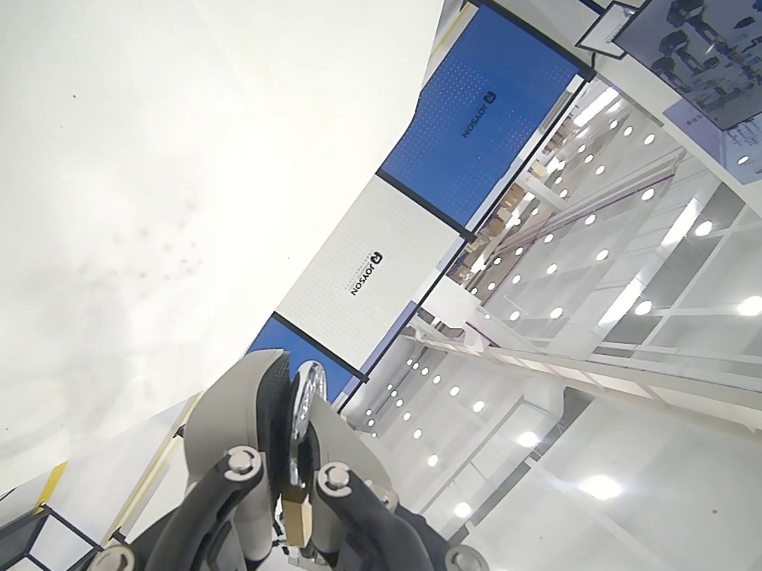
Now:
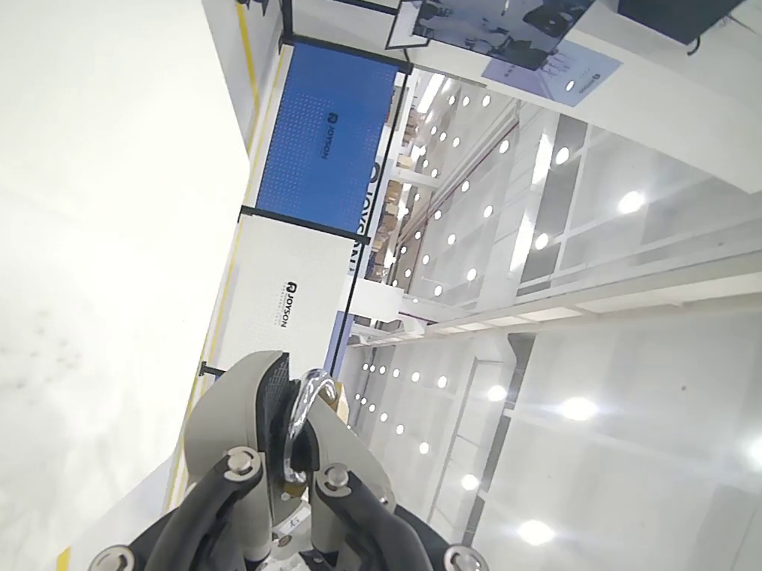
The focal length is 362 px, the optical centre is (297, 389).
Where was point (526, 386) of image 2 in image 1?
[560, 444]
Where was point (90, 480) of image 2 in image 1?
[153, 385]
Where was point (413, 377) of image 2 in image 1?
[452, 390]
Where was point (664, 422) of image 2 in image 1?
[679, 535]
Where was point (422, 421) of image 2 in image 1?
[442, 435]
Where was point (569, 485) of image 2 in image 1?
[558, 553]
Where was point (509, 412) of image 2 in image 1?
[531, 462]
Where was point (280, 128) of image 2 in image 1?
[431, 88]
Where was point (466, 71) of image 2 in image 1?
[648, 102]
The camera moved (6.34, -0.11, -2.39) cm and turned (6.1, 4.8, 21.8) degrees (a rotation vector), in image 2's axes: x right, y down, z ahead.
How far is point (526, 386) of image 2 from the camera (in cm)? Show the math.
In image 1: (560, 444)
Lens distortion: too large to triangulate
Depth by eye ≈ 878.3 cm
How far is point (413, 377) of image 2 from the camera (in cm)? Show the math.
In image 1: (452, 390)
Lens distortion: small
Without the rotation = (452, 390) rotated by (-6.1, -4.8, -21.8) degrees = (414, 377)
Disparity in x = 414 − 413 = 1 px, too small to triangulate
Depth by eye ≈ 1150.6 cm
